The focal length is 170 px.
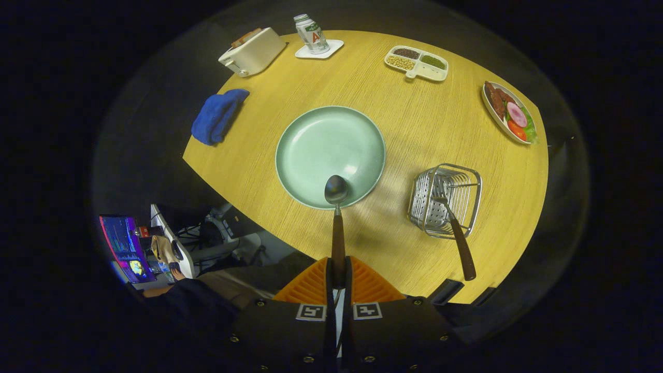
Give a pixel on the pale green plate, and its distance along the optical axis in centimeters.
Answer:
(311, 150), 32.4 centimeters

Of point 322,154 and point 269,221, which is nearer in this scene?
point 322,154

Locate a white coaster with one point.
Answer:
[334, 47]

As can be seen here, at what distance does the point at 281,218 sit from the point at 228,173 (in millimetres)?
216

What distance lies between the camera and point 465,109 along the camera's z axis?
25.5 centimetres

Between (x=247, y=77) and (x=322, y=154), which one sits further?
(x=247, y=77)

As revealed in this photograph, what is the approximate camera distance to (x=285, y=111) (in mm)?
353

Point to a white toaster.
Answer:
[252,50]

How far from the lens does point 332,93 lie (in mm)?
327

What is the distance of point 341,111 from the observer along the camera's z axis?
0.967 ft

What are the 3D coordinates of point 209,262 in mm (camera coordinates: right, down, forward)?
(-1299, 812, 1237)

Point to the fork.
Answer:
[456,233]

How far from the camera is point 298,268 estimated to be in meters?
0.627

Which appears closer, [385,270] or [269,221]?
[385,270]

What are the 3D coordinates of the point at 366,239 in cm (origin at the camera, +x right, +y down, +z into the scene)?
(5.6, 9.7, 29.8)

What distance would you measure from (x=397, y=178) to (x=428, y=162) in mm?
72

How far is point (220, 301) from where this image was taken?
211mm

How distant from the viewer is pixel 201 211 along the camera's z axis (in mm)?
1207

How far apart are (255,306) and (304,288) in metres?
0.036

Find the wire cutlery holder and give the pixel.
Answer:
(469, 184)

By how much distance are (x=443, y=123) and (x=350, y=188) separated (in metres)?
0.251

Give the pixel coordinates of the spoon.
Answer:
(337, 206)

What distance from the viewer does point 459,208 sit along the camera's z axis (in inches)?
10.09
